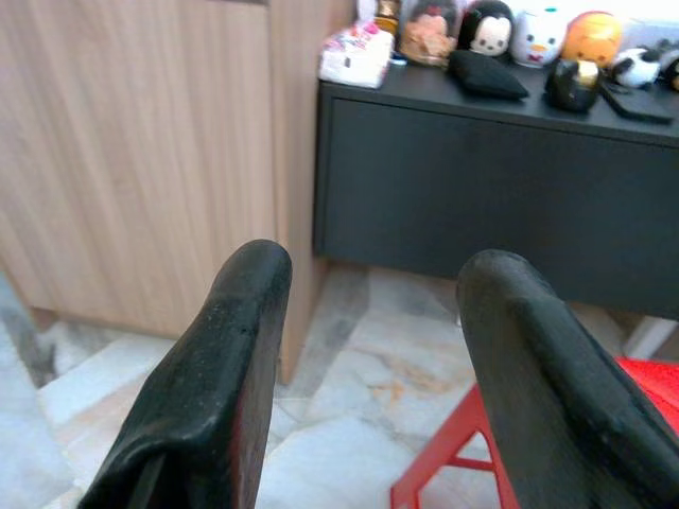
estimated depth of the surface at (258,252): 9.9 cm
farther object (the surface at (381,52) | the surface at (146,59)): the surface at (381,52)
the surface at (508,306) ↔ the surface at (331,200) distance: 71.4 cm
farther from camera (the surface at (331,200) vs the surface at (508,306)): the surface at (331,200)
camera range to the surface at (120,259): 73.7 cm
the surface at (511,341) distance to camera: 7.7 cm
